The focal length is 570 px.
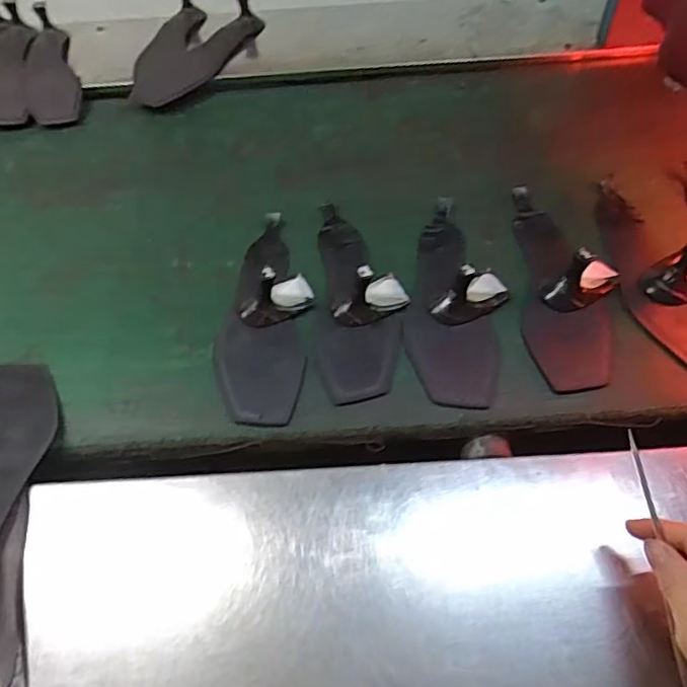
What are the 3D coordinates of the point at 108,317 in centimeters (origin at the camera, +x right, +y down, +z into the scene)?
(-24.6, -2.7, 59.9)

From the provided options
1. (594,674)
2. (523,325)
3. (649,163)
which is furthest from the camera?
(649,163)

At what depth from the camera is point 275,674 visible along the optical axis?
0.390 m

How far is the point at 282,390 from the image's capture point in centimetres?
53.2

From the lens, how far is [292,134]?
74.6 cm

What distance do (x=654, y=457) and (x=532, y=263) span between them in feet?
0.766

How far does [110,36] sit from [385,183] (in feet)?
1.834

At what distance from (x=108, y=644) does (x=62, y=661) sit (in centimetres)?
3.2

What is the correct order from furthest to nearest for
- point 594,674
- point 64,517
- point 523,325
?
point 523,325 > point 64,517 > point 594,674

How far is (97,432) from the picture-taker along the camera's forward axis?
20.22 inches

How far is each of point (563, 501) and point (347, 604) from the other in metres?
0.186

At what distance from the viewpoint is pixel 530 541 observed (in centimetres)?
43.4

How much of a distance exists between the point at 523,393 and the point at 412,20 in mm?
657

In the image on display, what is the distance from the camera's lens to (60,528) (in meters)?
0.458

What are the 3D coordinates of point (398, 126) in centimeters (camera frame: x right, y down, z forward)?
(7.2, -28.2, 74.1)

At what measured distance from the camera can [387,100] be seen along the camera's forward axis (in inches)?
30.24

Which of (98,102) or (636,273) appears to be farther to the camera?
(98,102)

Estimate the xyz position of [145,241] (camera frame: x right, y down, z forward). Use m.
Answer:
(-0.230, -0.118, 0.662)

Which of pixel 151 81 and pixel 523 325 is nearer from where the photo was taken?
pixel 523 325

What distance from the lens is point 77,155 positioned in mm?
760

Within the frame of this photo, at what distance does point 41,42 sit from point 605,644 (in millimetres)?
1038

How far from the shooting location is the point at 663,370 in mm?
535

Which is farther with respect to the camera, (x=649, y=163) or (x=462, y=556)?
(x=649, y=163)
